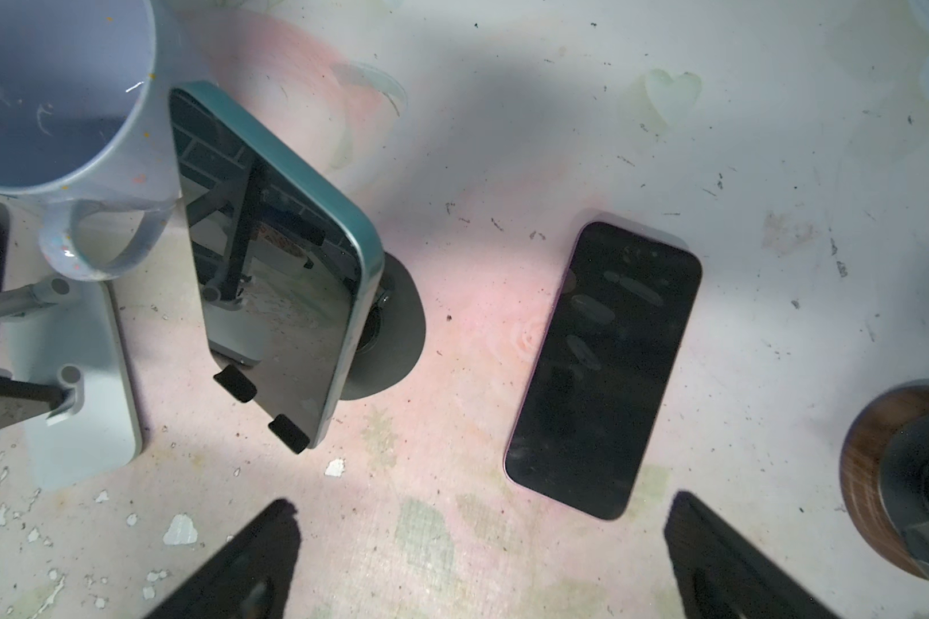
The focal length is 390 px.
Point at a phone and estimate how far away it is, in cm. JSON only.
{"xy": [606, 358], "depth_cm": 21.6}
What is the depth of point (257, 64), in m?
0.25
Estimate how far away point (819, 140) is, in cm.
22.7
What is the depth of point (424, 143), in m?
0.24
